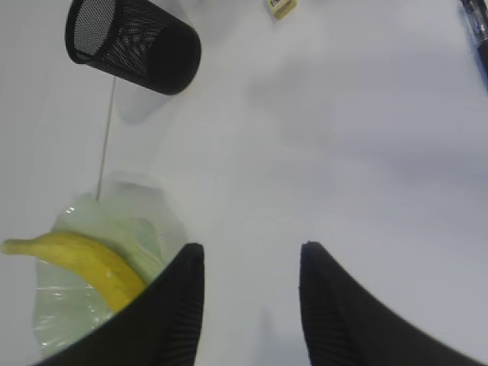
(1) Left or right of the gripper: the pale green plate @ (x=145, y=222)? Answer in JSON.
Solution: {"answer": "left"}
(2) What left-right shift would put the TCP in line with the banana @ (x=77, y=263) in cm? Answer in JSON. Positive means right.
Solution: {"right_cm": -18.4}
